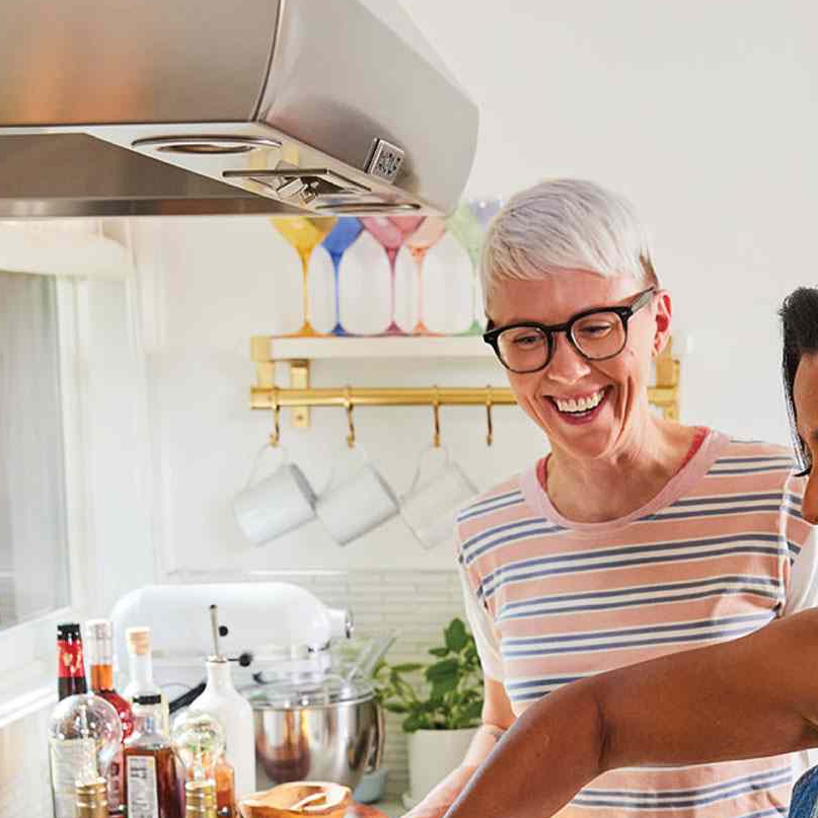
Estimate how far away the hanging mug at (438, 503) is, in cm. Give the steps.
Edge pixels: (457, 463), (414, 537)
Real size: about 14.7 cm
Size in pixels = sqrt((457 - 414)^2 + (537 - 463)^2) = 86 px
Focal length: about 1700 px
Distance from the camera = focal length * real size / size in pixels = 1700 * 14.7 / 86 = 290.6 cm
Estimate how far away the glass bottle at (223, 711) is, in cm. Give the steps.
Edge pixels: (210, 607), (241, 801)
Real size: about 26.5 cm
Size in pixels = sqrt((241 - 210)^2 + (801 - 607)^2) = 196 px
Distance from the camera = focal length * real size / size in pixels = 1700 * 26.5 / 196 = 229.8 cm
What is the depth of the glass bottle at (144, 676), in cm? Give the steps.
Edge pixels: (138, 626), (163, 725)
Real size: about 13.3 cm
Size in pixels = sqrt((163 - 138)^2 + (725 - 626)^2) = 102 px
Distance from the camera = focal length * real size / size in pixels = 1700 * 13.3 / 102 = 221.7 cm
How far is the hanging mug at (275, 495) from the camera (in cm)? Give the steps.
Edge pixels: (264, 448), (308, 523)
Real size: about 15.0 cm
Size in pixels = sqrt((308 - 264)^2 + (523 - 448)^2) = 87 px
Distance from the camera = focal length * real size / size in pixels = 1700 * 15.0 / 87 = 293.1 cm
